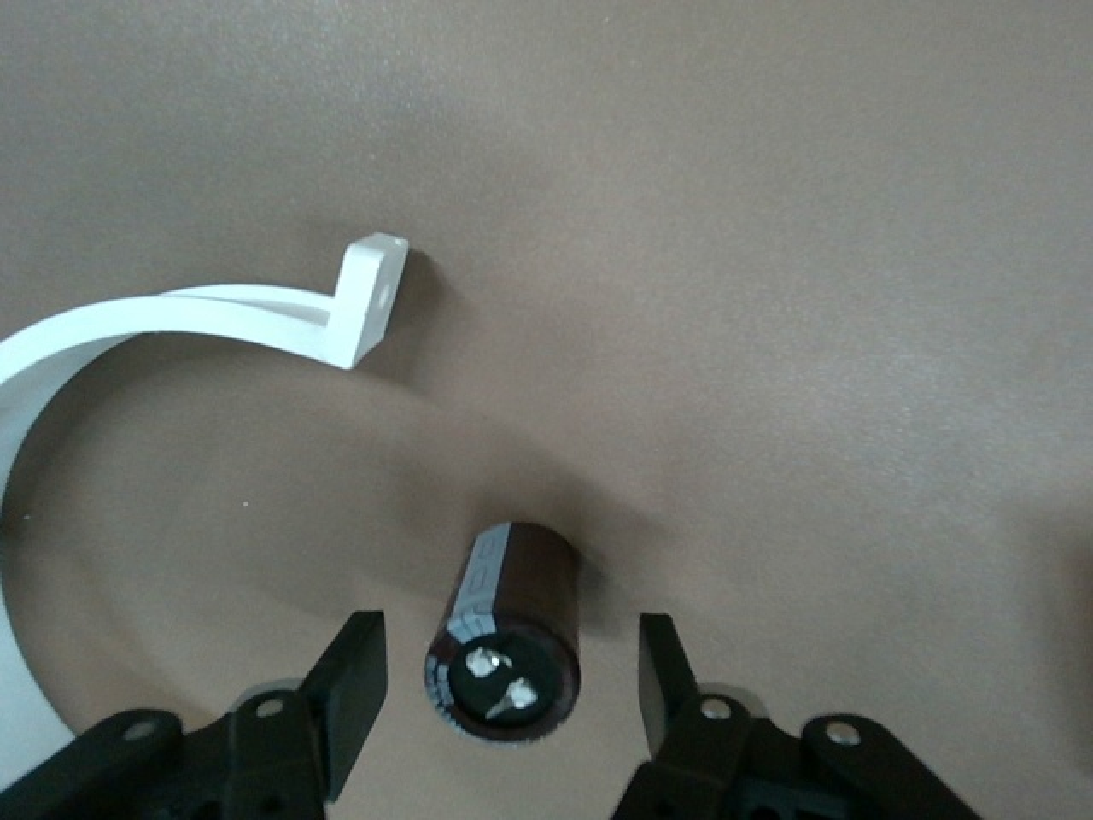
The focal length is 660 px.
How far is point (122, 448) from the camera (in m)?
0.159
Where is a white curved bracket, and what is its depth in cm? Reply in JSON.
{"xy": [335, 328], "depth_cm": 12.6}
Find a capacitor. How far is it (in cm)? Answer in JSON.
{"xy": [502, 667], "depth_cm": 12.0}
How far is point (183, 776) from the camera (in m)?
0.103
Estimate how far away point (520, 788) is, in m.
0.176
